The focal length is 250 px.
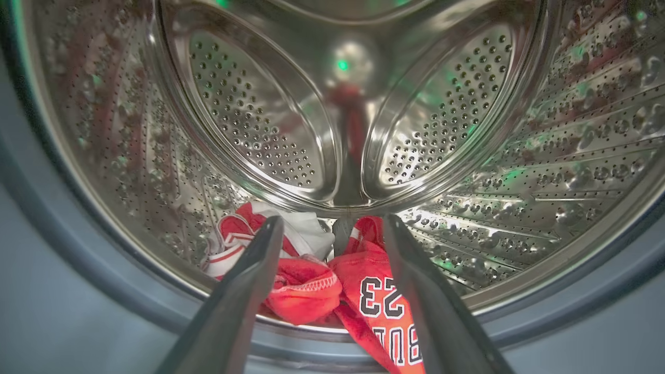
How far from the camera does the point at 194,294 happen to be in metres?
0.186

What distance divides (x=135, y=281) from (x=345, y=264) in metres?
0.144

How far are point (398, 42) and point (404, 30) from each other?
1.4 centimetres

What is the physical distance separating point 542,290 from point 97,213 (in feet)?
0.913

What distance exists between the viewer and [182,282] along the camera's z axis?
0.603 feet

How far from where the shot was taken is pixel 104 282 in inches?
5.55

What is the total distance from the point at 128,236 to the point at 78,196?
0.124 feet

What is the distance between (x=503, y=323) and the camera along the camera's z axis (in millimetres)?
163

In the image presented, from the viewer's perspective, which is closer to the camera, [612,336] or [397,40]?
[612,336]

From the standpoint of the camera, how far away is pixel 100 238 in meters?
0.148

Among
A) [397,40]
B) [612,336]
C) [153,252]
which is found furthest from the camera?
[397,40]

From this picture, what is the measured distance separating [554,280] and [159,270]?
0.258 meters

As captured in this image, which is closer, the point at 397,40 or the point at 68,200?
the point at 68,200

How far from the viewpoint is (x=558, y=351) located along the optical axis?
134 mm

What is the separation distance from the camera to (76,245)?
132mm

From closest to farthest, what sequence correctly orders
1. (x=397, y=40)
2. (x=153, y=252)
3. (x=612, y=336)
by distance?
(x=612, y=336) → (x=153, y=252) → (x=397, y=40)

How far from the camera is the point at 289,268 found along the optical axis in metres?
0.173

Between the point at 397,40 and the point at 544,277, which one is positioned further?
the point at 397,40

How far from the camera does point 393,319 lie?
0.177m

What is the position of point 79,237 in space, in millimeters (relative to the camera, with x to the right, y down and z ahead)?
(-144, 20, 136)

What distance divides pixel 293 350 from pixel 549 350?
163 mm

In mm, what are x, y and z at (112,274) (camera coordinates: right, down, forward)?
(-135, 45, 148)

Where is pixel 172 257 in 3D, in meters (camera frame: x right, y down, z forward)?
(-0.122, 0.043, 0.187)
